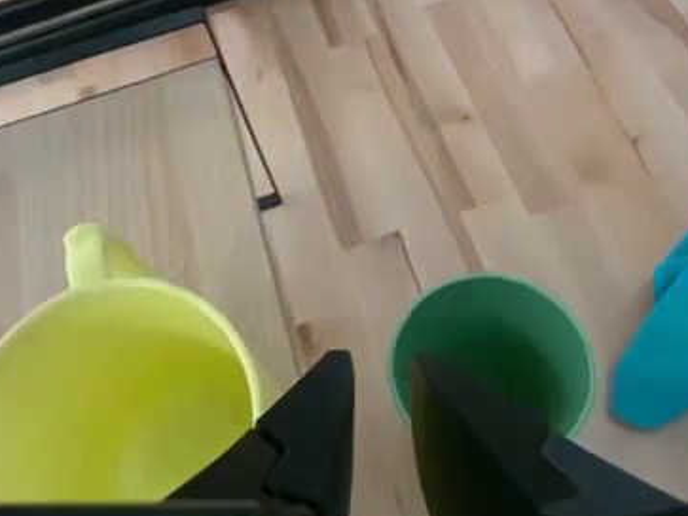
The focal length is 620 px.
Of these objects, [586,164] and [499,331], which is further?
[586,164]

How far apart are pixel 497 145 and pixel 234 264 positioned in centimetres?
26.3

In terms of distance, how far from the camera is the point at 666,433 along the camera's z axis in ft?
1.17

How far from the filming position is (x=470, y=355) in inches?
13.90

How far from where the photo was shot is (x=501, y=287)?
11.49 inches

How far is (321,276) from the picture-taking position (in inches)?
16.99

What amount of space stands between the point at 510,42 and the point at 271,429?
1.617ft

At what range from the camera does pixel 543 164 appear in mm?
449

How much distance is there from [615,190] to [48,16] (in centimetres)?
52.8

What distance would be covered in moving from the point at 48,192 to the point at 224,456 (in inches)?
10.96

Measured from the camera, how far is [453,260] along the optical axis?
0.42 metres

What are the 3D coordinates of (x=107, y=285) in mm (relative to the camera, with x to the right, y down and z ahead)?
(-69, 8, 177)

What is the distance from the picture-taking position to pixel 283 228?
45.3 centimetres

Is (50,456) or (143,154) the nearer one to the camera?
(50,456)

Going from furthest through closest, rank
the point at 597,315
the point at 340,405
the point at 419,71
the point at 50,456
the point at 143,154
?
the point at 419,71 > the point at 597,315 > the point at 143,154 > the point at 50,456 > the point at 340,405

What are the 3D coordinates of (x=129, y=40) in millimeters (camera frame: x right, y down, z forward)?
(-195, -197, 553)

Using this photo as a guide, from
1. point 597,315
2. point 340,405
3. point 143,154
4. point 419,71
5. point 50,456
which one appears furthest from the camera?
point 419,71

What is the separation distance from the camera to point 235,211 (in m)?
0.29

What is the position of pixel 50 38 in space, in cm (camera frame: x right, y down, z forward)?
(-26.7, -19.9, 55.1)

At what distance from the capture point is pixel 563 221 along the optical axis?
427 mm

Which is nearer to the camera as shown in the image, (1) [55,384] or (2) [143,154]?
(1) [55,384]

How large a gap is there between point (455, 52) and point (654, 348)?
0.925 ft

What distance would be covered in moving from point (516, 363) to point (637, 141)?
0.695 ft
